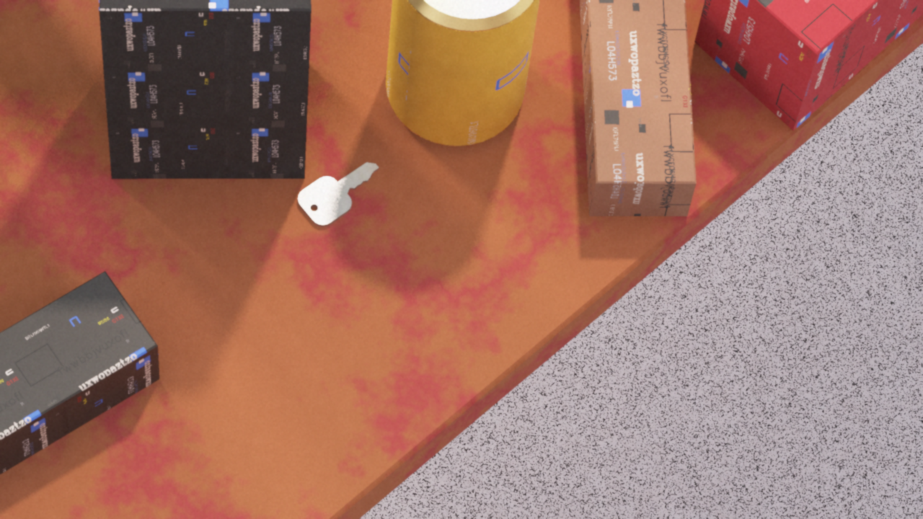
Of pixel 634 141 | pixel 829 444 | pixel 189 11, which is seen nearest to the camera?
pixel 189 11

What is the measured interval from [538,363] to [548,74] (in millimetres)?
142

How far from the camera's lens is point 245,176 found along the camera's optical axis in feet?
5.39

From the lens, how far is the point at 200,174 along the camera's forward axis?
163.9 centimetres

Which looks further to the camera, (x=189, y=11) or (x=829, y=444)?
(x=829, y=444)

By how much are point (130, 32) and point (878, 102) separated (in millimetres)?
1116

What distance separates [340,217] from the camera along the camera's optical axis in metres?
1.64

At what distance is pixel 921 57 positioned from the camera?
100.48 inches

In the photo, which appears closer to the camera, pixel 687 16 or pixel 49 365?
pixel 49 365

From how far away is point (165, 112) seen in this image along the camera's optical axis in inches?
62.23

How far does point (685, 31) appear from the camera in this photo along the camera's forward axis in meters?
1.65

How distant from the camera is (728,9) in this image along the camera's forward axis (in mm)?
1639

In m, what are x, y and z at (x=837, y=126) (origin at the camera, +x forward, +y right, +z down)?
(2.525, 0.270, -0.095)

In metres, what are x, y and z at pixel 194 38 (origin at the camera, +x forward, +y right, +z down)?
(1.518, -0.115, -0.095)

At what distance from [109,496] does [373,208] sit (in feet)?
0.61

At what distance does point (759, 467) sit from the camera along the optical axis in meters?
2.41

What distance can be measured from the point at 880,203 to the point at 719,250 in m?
0.12
